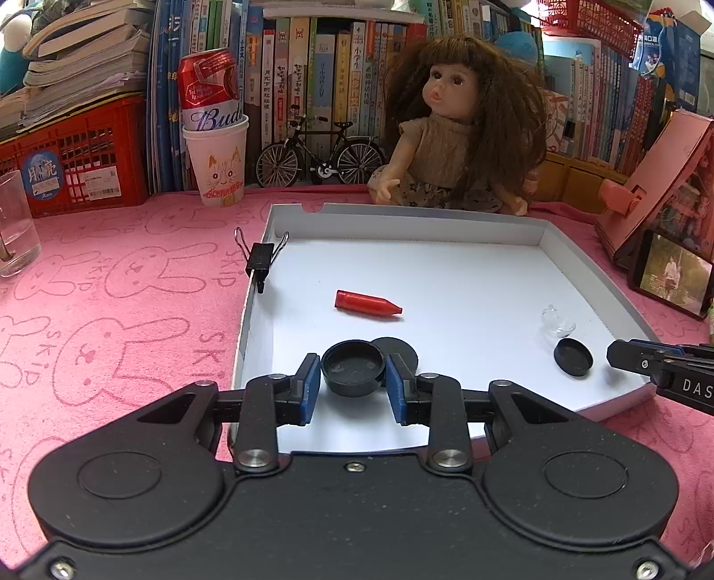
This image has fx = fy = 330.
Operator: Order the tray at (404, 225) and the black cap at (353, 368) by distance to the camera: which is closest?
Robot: The black cap.
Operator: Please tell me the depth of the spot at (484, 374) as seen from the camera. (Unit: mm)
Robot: 195 mm.
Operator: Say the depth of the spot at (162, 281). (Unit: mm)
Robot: 244 mm.
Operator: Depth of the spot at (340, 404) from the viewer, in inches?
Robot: 6.7 in.
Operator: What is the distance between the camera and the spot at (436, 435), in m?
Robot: 0.069 m.
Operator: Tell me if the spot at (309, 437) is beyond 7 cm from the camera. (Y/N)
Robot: Y.
